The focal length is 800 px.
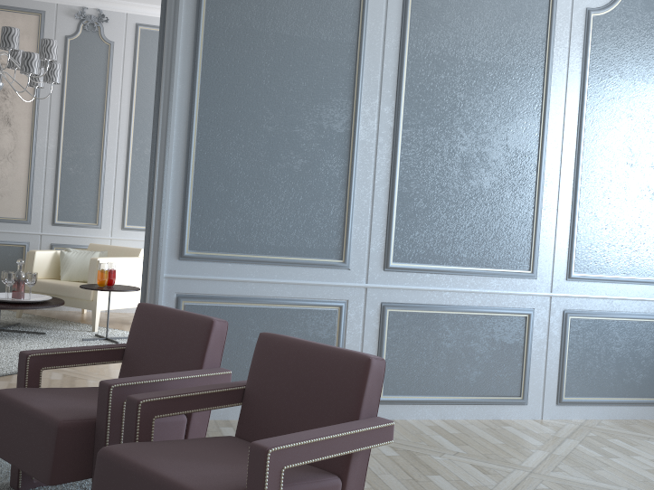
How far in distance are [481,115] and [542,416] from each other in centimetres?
161

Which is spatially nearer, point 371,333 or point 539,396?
point 371,333

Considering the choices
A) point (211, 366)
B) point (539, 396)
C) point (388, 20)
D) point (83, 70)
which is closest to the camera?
point (211, 366)

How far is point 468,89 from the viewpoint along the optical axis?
4038mm

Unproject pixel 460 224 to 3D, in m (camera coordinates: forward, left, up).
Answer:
(4.06, -0.68, 0.10)

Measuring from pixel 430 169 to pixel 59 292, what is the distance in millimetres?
3400

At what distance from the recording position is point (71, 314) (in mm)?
6868

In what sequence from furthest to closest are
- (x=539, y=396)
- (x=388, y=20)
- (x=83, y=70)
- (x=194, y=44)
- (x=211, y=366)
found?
(x=83, y=70) → (x=539, y=396) → (x=388, y=20) → (x=194, y=44) → (x=211, y=366)

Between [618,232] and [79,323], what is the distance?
13.5 feet

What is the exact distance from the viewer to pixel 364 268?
12.9 feet

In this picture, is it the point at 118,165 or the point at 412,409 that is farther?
the point at 118,165

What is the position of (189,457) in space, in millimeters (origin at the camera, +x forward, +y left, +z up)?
(2024, 345, -533)

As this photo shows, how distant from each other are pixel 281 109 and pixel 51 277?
347 centimetres

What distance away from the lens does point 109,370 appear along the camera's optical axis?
470cm

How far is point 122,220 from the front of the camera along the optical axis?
23.4 feet

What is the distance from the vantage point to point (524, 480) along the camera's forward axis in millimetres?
3200

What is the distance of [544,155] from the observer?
4160mm

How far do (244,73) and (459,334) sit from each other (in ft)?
5.53

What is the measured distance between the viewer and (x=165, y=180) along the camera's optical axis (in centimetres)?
365

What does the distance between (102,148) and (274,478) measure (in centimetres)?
573

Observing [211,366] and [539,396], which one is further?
[539,396]

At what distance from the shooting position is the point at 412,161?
13.0ft

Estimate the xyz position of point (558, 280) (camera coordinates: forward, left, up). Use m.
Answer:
(4.24, -1.22, -0.19)
